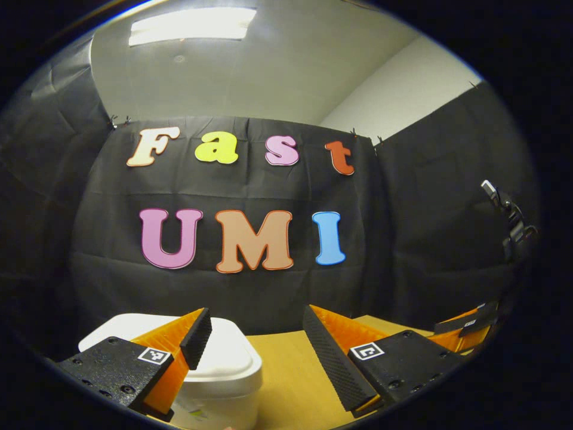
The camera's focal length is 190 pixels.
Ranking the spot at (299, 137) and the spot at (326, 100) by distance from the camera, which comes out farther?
the spot at (326, 100)

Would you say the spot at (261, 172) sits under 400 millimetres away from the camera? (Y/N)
N

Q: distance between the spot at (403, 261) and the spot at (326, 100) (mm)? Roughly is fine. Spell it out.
two thousand one hundred forty-five millimetres

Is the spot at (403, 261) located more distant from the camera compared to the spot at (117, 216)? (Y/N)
Y

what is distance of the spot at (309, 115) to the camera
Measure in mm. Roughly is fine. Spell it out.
two thousand one hundred sixty-six millimetres

